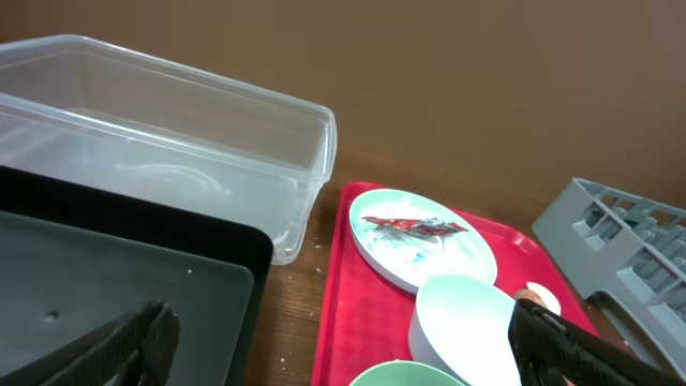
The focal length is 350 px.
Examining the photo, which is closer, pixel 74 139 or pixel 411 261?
pixel 74 139

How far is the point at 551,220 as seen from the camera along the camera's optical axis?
528 mm

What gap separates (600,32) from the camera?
1.685 feet

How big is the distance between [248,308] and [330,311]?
0.071 metres

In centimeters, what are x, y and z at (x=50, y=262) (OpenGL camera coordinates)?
(-22.3, -5.2, -26.2)

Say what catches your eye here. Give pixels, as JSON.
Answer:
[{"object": "clear tub", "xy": [161, 150]}]

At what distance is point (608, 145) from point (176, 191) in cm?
68.9

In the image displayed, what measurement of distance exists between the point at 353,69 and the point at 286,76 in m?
0.108

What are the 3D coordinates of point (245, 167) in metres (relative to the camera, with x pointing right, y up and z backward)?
(-0.076, 0.021, -0.272)

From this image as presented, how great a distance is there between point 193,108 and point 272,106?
0.100m

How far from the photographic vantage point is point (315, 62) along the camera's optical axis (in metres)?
0.550

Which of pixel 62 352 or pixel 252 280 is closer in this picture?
pixel 62 352

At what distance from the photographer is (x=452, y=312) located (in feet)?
0.947

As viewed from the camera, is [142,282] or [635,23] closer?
[142,282]

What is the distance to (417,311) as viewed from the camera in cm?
26.6

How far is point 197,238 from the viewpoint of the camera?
303 mm

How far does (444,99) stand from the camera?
0.572 meters

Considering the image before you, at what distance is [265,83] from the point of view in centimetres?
56.9
